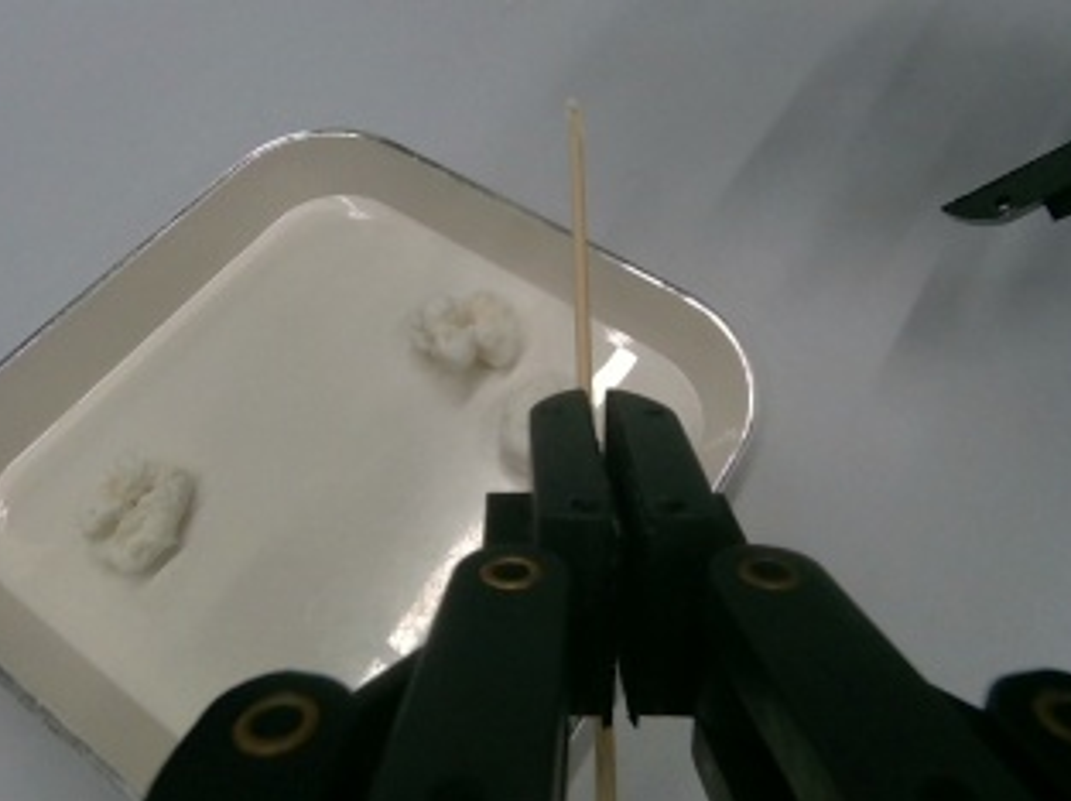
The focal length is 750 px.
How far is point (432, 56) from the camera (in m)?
0.25
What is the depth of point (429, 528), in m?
0.17
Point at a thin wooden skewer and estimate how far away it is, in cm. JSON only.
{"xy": [573, 111], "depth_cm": 22.8}
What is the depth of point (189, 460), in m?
0.18
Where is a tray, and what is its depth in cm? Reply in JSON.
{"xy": [230, 367], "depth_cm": 18.9}
